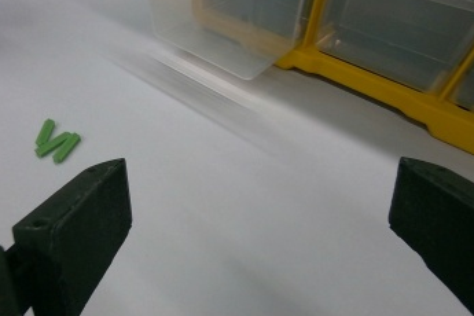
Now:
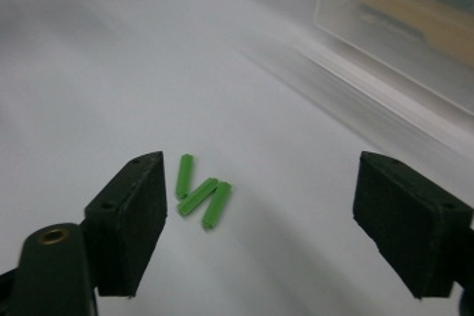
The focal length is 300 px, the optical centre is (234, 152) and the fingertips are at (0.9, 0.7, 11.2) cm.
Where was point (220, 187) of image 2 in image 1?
[70, 136]
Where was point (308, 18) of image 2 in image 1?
[150, 31]
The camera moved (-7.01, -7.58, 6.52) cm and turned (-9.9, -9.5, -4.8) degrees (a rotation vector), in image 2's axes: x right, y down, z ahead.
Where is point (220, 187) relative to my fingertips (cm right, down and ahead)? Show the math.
Same point in image 1: (70, 136)
Lens distortion: small
Without the rotation = (70, 136) rotated by (9.9, 9.5, 4.8) degrees = (130, 75)
Disparity in y = 75 - 187 = -112 px
Pixels from centre = 75 - 152 = -77 px
Depth = (focal length × move down - pixels from centre × move ahead) / disparity = (300 × (-7.58) - (-77) × 6.52) / (-112) = (-2274 - (-502.04)) / (-112) = -1771.96 / (-112) = 15.8 cm
Right of the camera = (x - centre x) × depth / focal length = (220 - 234) × 15.8 / 300 = -0.7 cm
Down from the camera = (y - centre y) × depth / focal length = (187 - 152) × 15.8 / 300 = 1.8 cm
From the fingertips = (right, down, depth) - fingertips = (-0.7, 1.8, 15.8) - (0.9, 0.7, 11.2) = (-1.6, 1.1, 4.6) cm
Between the fingers? no
